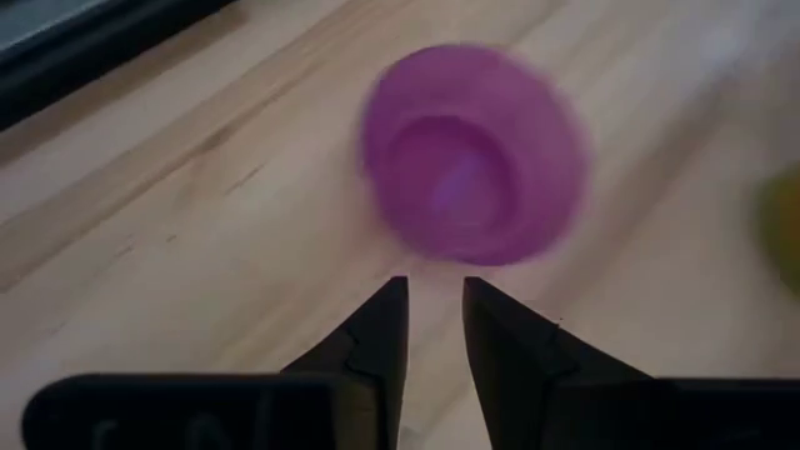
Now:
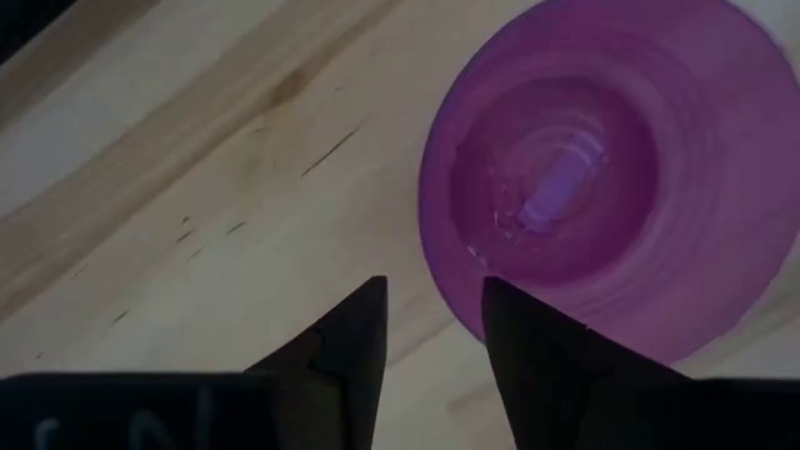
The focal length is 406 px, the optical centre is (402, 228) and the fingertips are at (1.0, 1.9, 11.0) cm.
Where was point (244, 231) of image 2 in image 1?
[179, 239]
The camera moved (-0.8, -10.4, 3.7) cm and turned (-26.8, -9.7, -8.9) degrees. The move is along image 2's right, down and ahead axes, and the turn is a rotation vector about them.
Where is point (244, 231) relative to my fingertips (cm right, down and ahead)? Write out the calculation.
Same point in image 1: (179, 239)
Lens distortion: small
With the camera's turn undone = (179, 239) rotated by (26.8, 9.7, 8.9) degrees = (258, 11)
Disparity in y = 11 - 231 = -220 px
Pixels from centre = 11 - 228 = -217 px
Depth = (focal length * move down - pixels from centre * move ahead) / disparity = (406 * (-10.4) - (-217) * 3.7) / (-220) = (-4222.4 - (-802.9)) / (-220) = -3419.5 / (-220) = 15.5 cm
Right of the camera = (x - centre x) * depth / focal length = (244 - 402) * 15.5 / 406 = -6.0 cm
Down from the camera = (y - centre y) * depth / focal length = (231 - 228) * 15.5 / 406 = 0.1 cm
Offset = (right, down, depth) - fingertips = (-6.0, 0.1, 15.5) - (1.0, 1.9, 11.0) = (-7.0, -1.8, 4.5) cm
Would the fingertips close on that exact spot? no
